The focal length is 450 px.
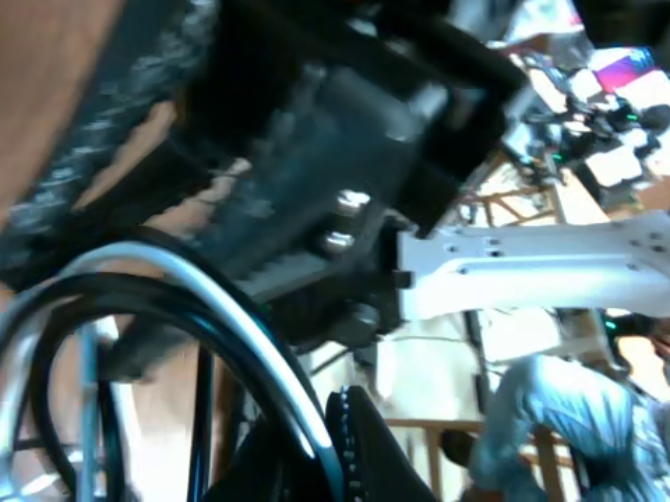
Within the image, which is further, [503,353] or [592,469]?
[503,353]

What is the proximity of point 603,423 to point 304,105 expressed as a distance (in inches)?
54.56

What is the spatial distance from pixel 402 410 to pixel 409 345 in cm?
35.1

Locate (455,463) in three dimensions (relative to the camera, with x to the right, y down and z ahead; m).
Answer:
(0.392, 0.694, 1.479)

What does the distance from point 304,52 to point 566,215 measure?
6.233 feet

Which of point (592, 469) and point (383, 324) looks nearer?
point (383, 324)

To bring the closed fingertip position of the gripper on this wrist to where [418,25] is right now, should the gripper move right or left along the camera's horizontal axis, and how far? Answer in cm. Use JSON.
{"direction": "right", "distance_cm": 2.2}

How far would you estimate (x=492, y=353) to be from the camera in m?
2.70

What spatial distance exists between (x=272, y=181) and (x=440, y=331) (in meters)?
2.57

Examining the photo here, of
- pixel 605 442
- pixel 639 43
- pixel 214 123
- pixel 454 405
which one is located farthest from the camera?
pixel 454 405

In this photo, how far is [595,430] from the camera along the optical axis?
117.4cm

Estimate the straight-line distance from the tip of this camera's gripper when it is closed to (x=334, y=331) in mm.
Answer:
250

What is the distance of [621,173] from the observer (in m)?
1.67

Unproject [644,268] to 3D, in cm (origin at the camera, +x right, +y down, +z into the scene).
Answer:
(20.5, 1.2, 30.4)

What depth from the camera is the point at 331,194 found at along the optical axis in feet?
0.29

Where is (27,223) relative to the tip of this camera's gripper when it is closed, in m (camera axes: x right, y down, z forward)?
(-0.068, -0.040, 0.008)

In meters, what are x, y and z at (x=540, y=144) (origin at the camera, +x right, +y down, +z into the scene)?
(0.780, -0.406, 1.737)

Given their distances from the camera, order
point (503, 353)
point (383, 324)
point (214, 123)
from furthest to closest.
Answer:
point (503, 353)
point (383, 324)
point (214, 123)

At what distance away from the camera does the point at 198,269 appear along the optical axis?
0.264 feet

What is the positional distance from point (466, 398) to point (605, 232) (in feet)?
7.82

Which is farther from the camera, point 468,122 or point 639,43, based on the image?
point 639,43

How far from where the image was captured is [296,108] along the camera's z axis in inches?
3.44

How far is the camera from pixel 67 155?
0.329 ft

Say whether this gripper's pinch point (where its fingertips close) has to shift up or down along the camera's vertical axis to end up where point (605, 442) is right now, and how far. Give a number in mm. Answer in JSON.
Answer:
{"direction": "down", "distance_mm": 458}

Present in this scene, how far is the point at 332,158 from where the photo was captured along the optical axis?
0.09 m

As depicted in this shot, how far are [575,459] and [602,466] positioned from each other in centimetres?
6.2

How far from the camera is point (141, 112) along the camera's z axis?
0.355 feet
